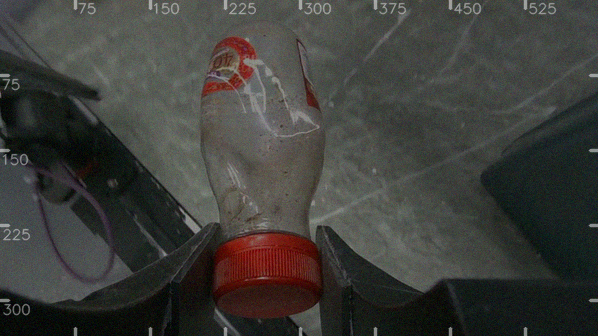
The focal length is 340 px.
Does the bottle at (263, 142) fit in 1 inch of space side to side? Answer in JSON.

{"result": false}

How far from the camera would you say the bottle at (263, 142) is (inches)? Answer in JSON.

{"result_in": 5.7}

